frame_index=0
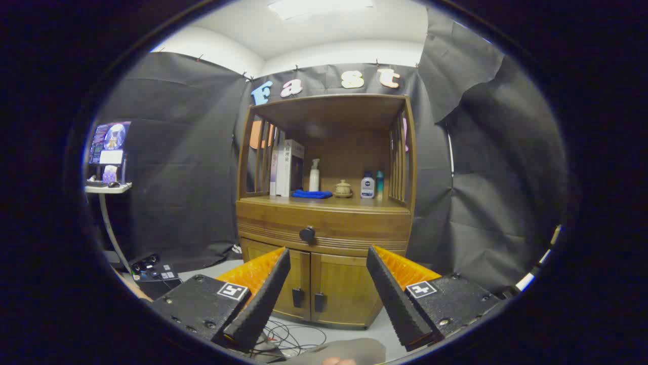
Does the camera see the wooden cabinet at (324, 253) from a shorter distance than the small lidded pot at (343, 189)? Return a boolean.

True

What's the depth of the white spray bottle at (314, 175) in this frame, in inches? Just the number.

30.0

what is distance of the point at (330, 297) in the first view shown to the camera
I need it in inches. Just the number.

17.4

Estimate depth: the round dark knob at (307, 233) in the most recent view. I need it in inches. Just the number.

15.9

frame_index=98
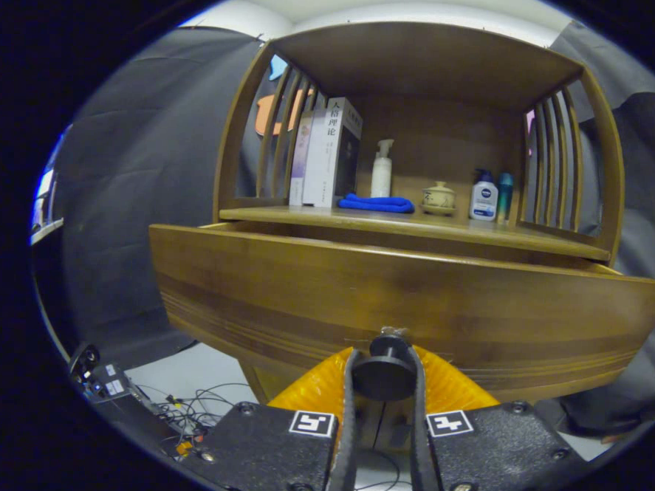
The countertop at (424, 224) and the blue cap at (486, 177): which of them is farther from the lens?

blue cap

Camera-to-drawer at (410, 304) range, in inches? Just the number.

5.1

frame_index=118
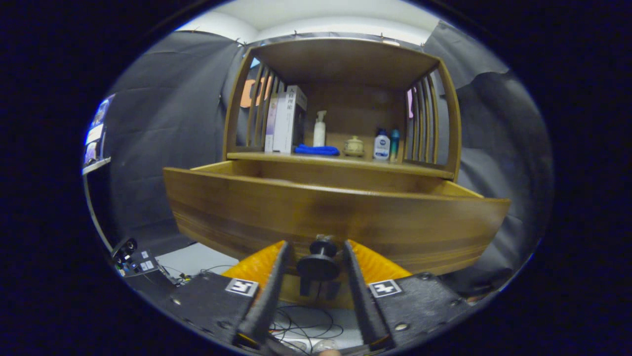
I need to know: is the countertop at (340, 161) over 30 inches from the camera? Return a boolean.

False

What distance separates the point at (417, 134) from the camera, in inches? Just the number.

18.6

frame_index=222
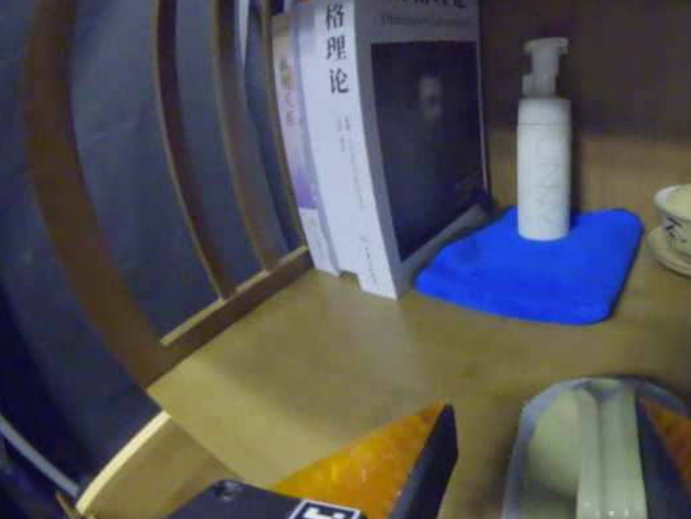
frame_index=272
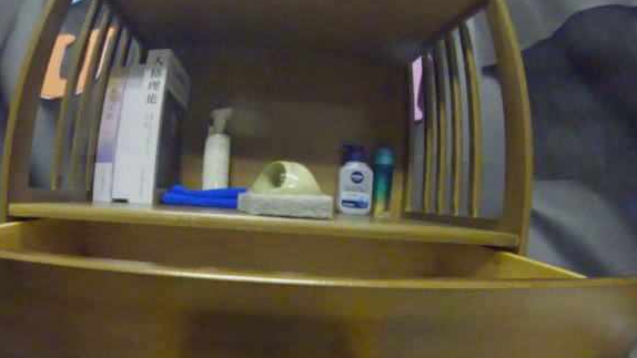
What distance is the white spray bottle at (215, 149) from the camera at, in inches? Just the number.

23.4

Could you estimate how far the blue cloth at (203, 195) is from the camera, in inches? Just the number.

19.3

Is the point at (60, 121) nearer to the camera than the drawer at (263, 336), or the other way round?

drawer at (263, 336)

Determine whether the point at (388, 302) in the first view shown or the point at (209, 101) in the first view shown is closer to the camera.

point at (388, 302) in the first view shown

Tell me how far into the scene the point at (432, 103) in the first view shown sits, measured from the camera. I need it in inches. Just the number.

36.0

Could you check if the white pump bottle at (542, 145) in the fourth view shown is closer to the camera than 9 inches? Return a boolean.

False

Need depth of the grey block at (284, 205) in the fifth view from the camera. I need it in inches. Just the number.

12.3

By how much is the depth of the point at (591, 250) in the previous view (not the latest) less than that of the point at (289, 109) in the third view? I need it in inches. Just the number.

7.7

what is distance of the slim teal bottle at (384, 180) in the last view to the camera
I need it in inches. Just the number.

26.2

